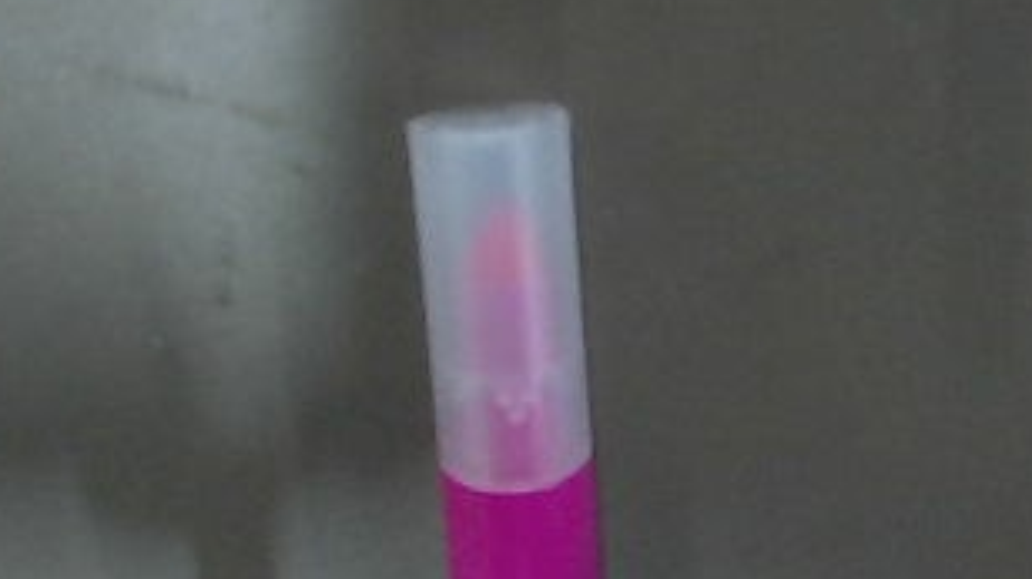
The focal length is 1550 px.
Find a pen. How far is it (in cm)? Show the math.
Position in the image: (494, 169)
Endpoints: (450, 543), (597, 532)
Size in the image = √((597 - 450)² + (543 - 532)²) = 147 px
Actual size ≈ 1.5 cm
Depth = focal length × actual size / size in the image = 1550 × 1.5 / 147 = 15.8 cm
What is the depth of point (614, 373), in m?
0.164
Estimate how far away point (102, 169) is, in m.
0.157
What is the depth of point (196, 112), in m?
0.156
